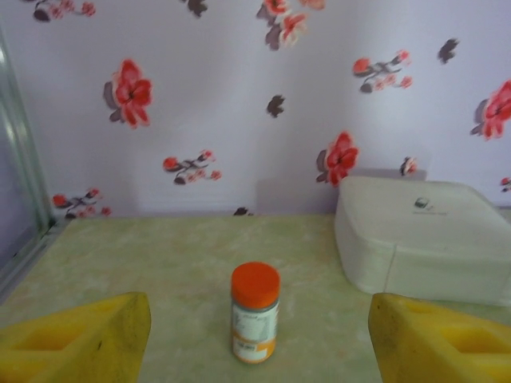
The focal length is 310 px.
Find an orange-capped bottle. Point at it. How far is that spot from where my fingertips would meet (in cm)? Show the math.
Where the fingertips would meet: at (259, 289), depth ≈ 9.5 cm
Orange-capped bottle: at (254, 279), depth ≈ 32.5 cm
Ahead = object depth − fingertip depth = 32.5 − 9.5 = 23.0 cm
Right of the fingertips ≈ -0.2 cm
Down from the fingertips ≈ 6.2 cm
Distance = √(ahead² + right² + down²) = √(23.0² + (-0.2)² + 6.2²) = 23.8 cm
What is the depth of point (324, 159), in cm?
64.9
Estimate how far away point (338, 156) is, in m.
0.648
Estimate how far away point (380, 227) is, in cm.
45.3
